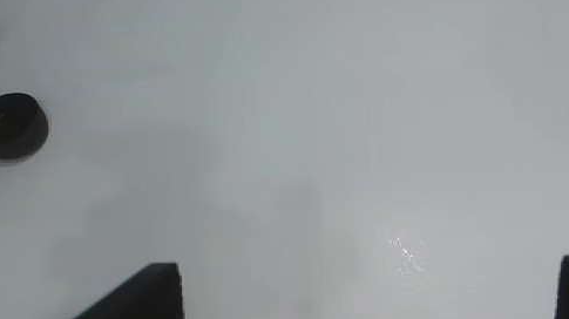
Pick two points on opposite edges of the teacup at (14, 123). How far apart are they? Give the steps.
Actual size: about 4.9 cm
Edge pixels: (14, 93), (14, 160)
Size in pixels = 160 - 93 = 67 px
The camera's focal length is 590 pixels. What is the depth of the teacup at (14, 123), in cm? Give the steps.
Depth = focal length * actual size / size in pixels = 590 * 4.9 / 67 = 43.1 cm
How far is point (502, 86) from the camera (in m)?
0.458
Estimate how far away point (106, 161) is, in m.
0.425
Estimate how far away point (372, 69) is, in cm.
47.1
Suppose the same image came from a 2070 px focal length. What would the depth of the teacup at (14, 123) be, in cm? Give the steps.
Depth = focal length * actual size / size in pixels = 2070 * 4.9 / 67 = 151.4 cm
